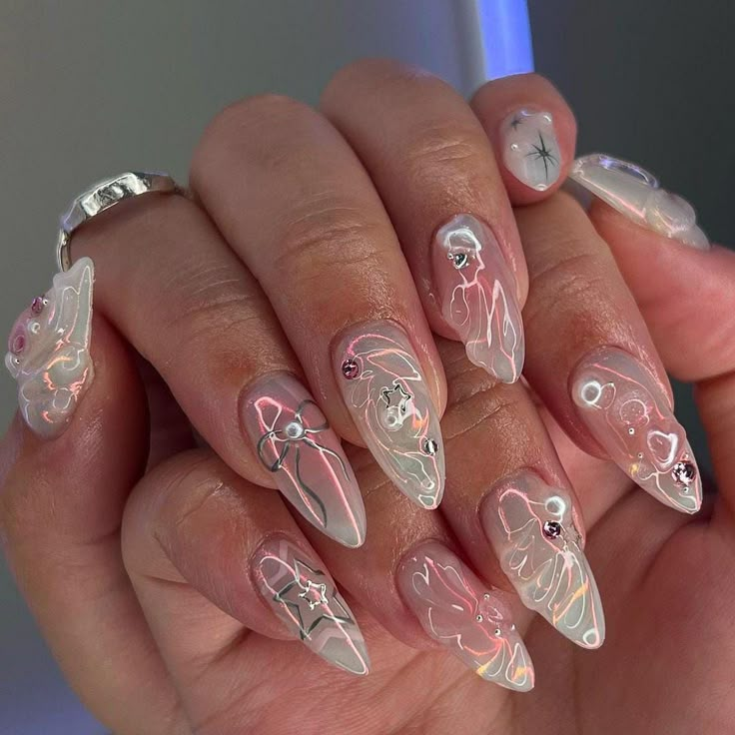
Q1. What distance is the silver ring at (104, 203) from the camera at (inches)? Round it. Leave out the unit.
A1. 6

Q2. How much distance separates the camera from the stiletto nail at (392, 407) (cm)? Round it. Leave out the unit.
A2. 13

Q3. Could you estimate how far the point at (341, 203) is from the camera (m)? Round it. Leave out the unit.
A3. 0.14

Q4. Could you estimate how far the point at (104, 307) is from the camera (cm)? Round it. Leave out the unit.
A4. 15

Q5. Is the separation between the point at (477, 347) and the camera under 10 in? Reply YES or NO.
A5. YES.

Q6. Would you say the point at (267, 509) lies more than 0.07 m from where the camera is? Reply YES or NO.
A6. YES.

